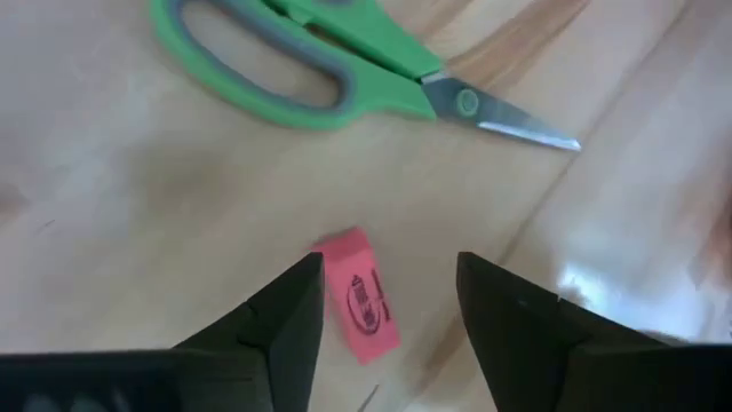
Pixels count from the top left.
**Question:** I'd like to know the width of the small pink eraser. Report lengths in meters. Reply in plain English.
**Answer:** Approximately 0.019 metres.

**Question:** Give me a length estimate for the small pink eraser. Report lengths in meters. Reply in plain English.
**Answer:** I'd guess 0.051 metres.

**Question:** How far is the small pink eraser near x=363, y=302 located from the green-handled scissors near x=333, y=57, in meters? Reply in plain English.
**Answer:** Looks like 0.090 metres.

